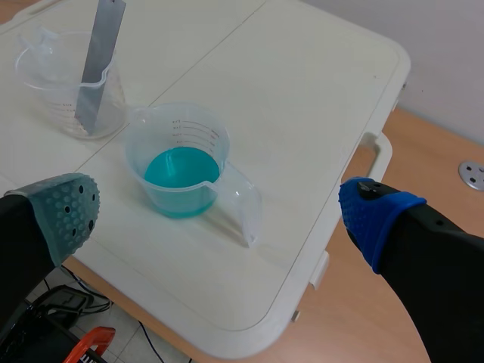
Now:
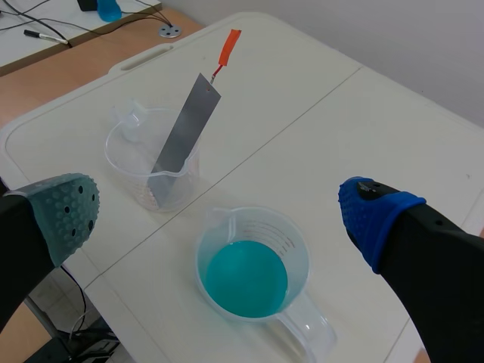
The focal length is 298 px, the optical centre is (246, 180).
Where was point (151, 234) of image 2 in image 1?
[87, 160]
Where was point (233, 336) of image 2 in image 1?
[179, 231]
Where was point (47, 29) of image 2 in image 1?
out of view
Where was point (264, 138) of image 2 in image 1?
[187, 66]
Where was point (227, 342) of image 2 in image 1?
[174, 237]
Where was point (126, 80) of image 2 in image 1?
[33, 24]
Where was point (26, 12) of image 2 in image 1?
out of view
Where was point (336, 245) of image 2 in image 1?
[263, 146]
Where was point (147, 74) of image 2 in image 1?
[56, 17]
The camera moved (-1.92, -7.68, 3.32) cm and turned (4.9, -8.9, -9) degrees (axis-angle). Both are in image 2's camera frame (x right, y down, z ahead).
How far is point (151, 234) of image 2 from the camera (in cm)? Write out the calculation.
Match in image 1: (87, 160)
Lens distortion: small
Corrected for the turn = (87, 160) rotated by (-4.9, 8.9, 9) degrees = (145, 167)
Disparity in y = 167 - 234 = -67 px
Pixels from centre = 167 - 180 = -13 px
Depth = (focal length × move down - pixels from centre × move ahead) / disparity = (298 × (-7.68) - (-13) × 3.32) / (-67) = (-2288.64 - (-43.16)) / (-67) = -2245.48 / (-67) = 33.5 cm
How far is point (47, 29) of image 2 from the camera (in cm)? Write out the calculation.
Match in image 1: out of view, so can't triangulate
Depth ≈ 87.3 cm
